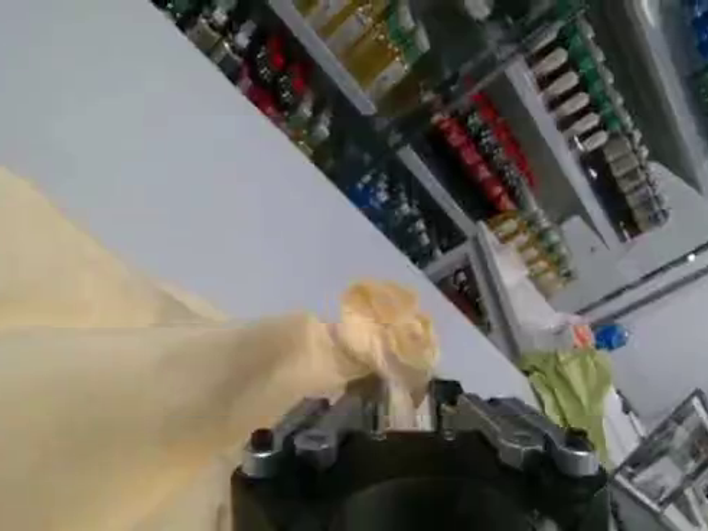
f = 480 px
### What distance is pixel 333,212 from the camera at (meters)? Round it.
The depth is 0.50 meters.

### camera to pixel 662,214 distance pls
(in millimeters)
1566 millimeters, roughly.

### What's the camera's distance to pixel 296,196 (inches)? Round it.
Roughly 18 inches from the viewpoint.

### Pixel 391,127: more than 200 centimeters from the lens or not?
No

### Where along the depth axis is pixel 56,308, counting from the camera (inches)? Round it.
About 8 inches from the camera.

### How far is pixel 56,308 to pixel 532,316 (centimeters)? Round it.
It comes to 115 centimeters.

